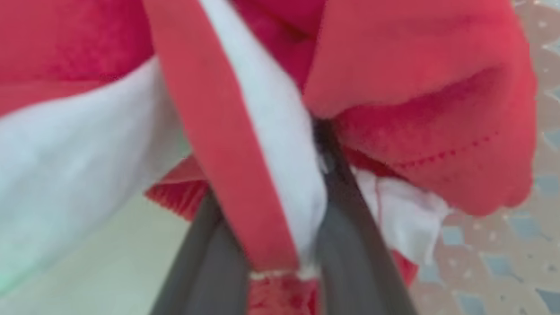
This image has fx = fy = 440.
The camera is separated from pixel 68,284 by 0.162 m.
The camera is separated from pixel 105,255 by 0.164 m.
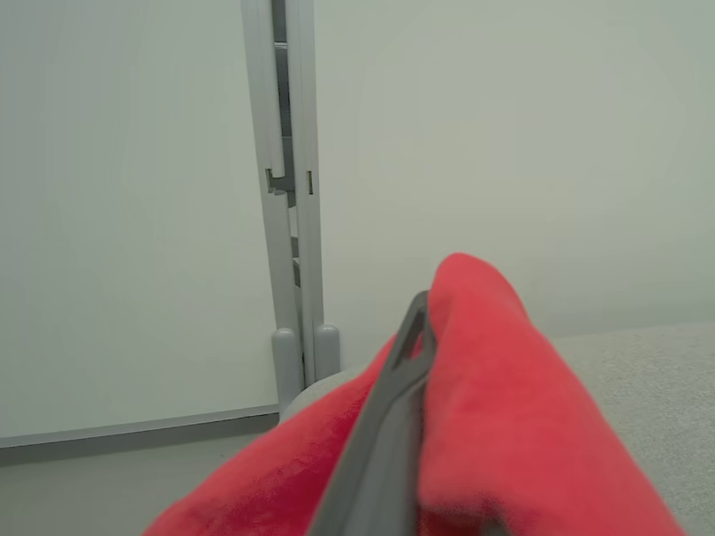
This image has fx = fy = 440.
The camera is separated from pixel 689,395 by 0.386 m.
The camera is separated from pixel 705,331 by 0.495 m.
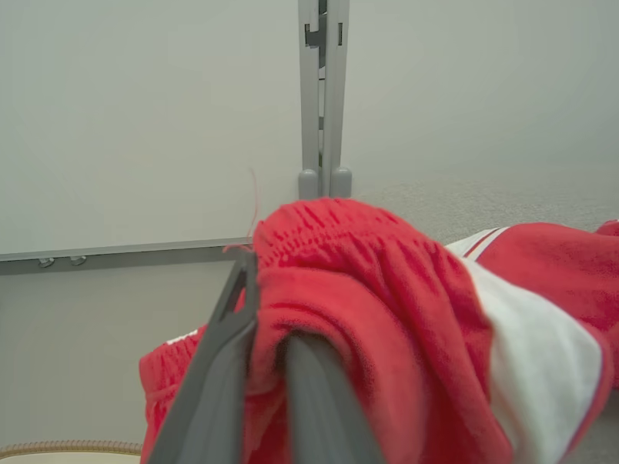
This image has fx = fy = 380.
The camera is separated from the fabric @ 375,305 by 0.089 m.
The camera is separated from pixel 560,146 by 0.819 m.
